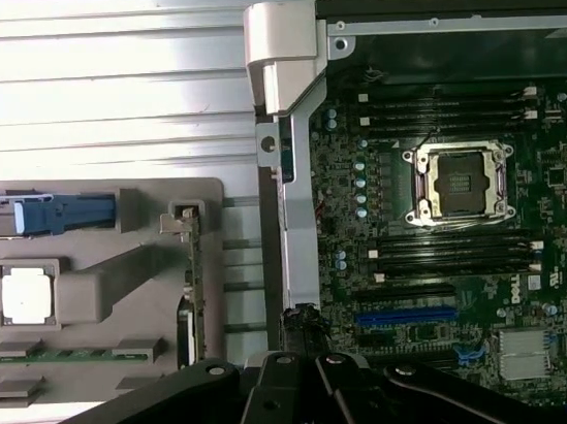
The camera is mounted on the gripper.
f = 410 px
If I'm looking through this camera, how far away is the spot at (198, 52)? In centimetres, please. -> about 37.1 centimetres
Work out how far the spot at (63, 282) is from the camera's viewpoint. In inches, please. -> about 9.3 inches
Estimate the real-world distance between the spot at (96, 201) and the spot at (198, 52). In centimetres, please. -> about 16.7 centimetres
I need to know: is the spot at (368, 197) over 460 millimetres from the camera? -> no
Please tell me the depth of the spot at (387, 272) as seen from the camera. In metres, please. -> about 0.362 metres
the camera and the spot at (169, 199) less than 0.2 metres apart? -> no
